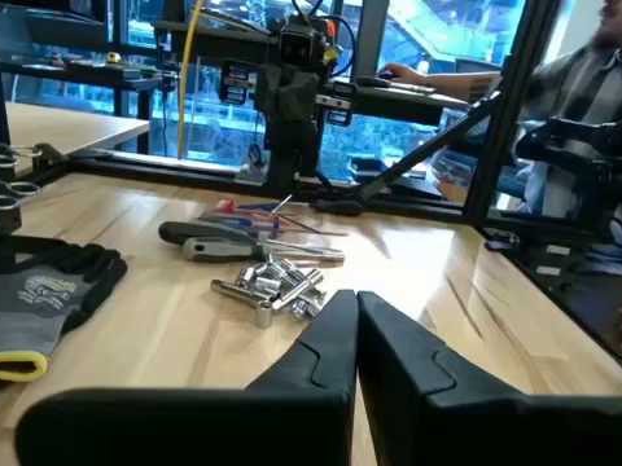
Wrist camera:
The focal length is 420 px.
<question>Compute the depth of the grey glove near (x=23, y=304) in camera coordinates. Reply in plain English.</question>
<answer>13.0 in.</answer>
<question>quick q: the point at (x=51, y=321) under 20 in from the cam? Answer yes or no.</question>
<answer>yes</answer>
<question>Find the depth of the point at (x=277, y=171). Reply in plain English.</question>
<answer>Roughly 29.0 in.</answer>
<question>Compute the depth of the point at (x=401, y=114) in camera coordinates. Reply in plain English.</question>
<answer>The point at (x=401, y=114) sits about 40.0 in away.</answer>
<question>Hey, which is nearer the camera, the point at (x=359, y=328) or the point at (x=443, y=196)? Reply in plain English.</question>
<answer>Looks like the point at (x=359, y=328).</answer>
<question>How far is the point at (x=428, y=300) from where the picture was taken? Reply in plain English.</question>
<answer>Looks like 19.2 in.</answer>
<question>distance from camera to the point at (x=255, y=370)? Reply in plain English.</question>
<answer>The camera is 13.2 in from the point at (x=255, y=370).</answer>
